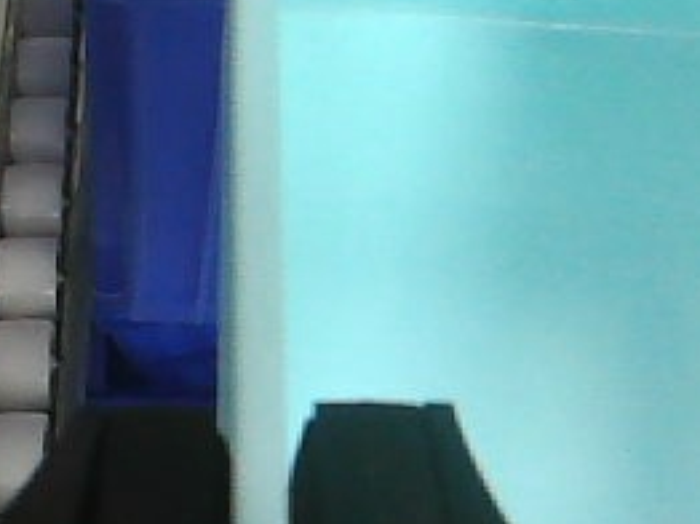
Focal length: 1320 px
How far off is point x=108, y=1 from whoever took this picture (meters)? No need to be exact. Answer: 0.27
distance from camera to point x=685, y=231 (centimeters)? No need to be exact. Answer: 23
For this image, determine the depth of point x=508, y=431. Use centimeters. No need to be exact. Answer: 23
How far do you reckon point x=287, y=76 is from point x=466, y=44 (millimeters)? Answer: 36
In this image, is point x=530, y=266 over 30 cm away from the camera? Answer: No
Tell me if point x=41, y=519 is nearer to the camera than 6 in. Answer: Yes
